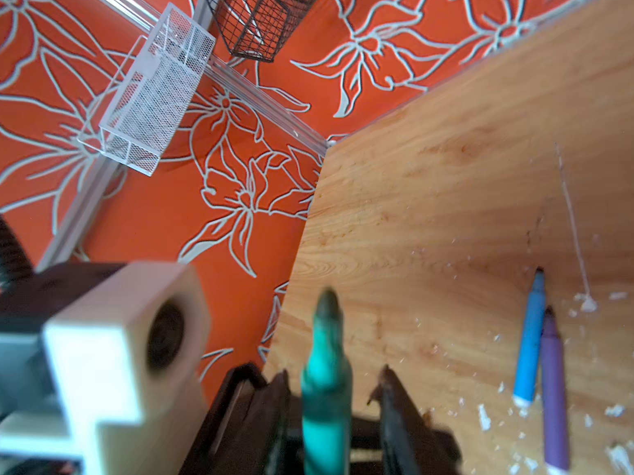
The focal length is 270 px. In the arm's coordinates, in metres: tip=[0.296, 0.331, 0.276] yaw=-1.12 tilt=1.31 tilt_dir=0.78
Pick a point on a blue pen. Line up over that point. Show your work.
Blue pen: pixel (530, 343)
Going straight down, the gripper lands at: (331, 384)
Offset right in the picture ≈ -0.003 m
Offset up in the picture ≈ 0.063 m
Picture right, in the arm's axes = (cos(yaw), sin(yaw)) = (cos(-1.12), sin(-1.12)) = (0.436, -0.900)
Picture up, in the arm's axes = (-sin(yaw), cos(yaw)) = (0.900, 0.436)
Move = offset right · picture right + offset up · picture up = -0.003 · (0.436, -0.900) + 0.063 · (0.900, 0.436) = (0.055, 0.030) m
Goal = tip + move = (0.296, 0.331) + (0.055, 0.030) = (0.351, 0.361) m
Distance to move = √(0.055² + 0.030²) = 0.063 m
Lined up already (within 0.02 m)? 0.063 ≥ 0.02, so no
